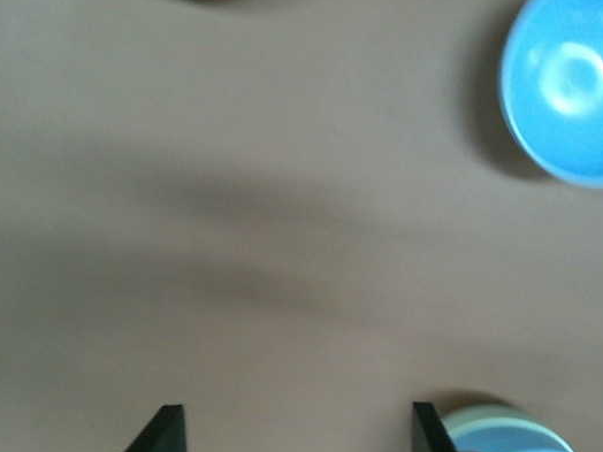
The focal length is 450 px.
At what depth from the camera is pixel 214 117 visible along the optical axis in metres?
0.341

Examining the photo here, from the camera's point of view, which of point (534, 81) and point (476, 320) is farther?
point (476, 320)

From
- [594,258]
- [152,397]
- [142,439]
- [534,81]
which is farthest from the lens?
[152,397]

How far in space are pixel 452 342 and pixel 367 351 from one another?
0.234 feet

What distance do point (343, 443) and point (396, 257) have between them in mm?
178

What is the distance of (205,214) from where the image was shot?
1.168 ft

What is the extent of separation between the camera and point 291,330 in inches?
14.56

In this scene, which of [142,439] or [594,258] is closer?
[142,439]

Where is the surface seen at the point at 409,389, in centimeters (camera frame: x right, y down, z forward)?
(9.3, 14.1, 37.2)

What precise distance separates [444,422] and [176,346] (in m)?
0.231

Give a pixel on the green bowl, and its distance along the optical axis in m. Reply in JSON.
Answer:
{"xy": [488, 420], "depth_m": 0.325}

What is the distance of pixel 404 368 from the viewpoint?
1.208 ft

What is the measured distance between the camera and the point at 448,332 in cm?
35.9

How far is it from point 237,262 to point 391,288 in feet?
0.413

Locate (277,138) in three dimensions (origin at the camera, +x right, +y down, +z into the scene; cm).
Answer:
(-1.7, -6.5, 34.0)

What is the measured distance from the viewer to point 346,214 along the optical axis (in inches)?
13.66

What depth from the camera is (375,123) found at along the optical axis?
33.2 cm

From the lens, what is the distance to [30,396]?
401 mm
